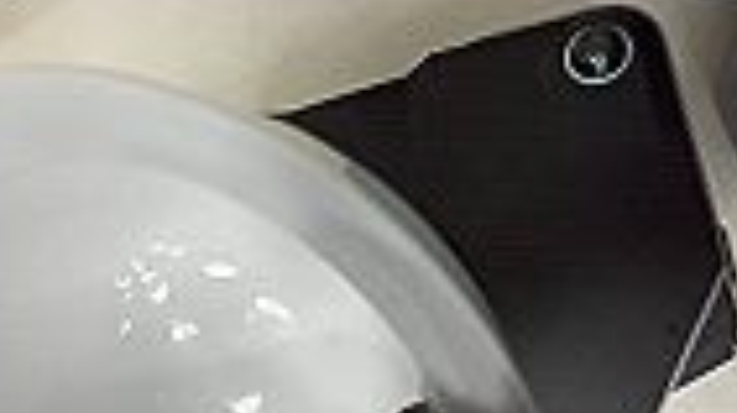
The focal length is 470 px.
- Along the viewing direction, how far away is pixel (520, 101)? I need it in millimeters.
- Approximately 425 mm
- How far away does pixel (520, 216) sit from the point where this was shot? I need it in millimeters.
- Approximately 403 mm
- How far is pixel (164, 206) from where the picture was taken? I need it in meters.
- Approximately 0.171 m
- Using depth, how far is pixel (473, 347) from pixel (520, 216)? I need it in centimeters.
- Approximately 29.1 cm
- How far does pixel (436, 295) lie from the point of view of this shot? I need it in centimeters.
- Approximately 13.7 cm
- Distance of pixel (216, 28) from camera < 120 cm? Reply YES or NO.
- YES
